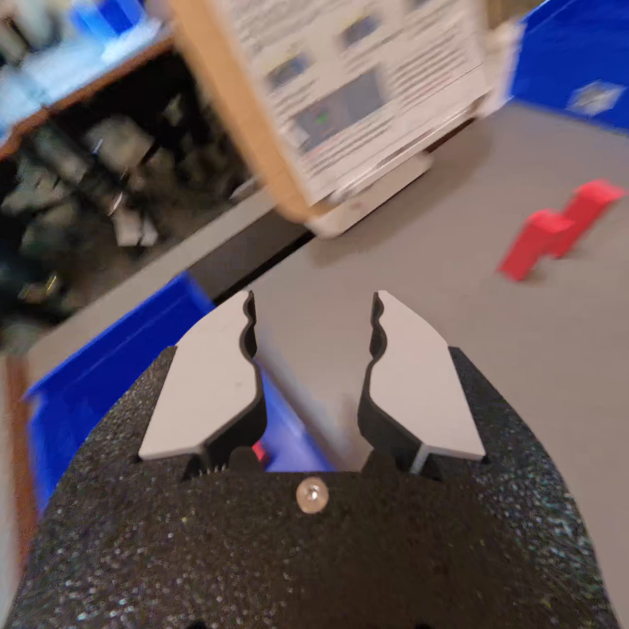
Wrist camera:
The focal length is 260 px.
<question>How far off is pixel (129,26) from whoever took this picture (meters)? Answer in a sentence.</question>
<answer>The z-distance from the camera to pixel (129,26) is 1.110 m.</answer>
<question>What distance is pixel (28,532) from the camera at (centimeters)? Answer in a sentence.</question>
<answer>The distance from the camera to pixel (28,532) is 31.9 cm.</answer>
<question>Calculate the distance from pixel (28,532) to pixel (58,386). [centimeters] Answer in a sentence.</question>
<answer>The segment joining pixel (28,532) and pixel (58,386) has a length of 18.8 cm.</answer>
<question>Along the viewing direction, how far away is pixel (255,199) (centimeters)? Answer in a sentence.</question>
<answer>The range from the camera to pixel (255,199) is 50.6 cm.</answer>
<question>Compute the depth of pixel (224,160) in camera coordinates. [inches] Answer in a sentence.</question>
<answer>From the viewpoint of this photo, pixel (224,160) is 73.4 in away.</answer>
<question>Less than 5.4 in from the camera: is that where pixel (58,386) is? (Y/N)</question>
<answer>N.</answer>
